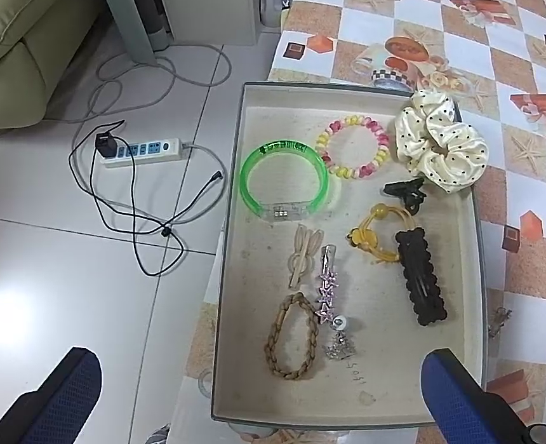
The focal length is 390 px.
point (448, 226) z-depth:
33.3 centimeters.
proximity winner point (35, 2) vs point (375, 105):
Point (375, 105).
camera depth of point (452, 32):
42.7 centimeters.
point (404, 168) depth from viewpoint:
35.2 centimeters.
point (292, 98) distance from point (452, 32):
25.5 centimeters.
